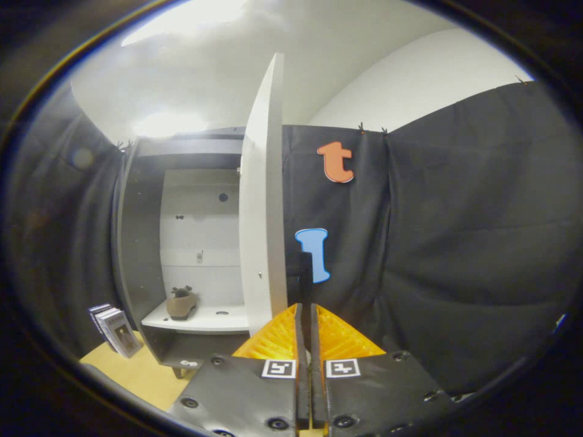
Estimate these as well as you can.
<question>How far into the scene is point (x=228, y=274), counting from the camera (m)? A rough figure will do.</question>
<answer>It's roughly 0.73 meters from the lens.</answer>
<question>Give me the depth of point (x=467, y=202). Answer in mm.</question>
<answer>Roughly 527 millimeters.</answer>
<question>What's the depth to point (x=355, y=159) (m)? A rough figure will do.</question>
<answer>0.96 meters or so.</answer>
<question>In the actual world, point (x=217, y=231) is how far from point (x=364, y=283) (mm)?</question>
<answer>approx 747 millimeters</answer>
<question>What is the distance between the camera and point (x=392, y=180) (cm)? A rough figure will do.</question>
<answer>92 centimeters.</answer>
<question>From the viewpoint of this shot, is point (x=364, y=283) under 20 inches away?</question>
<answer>no</answer>
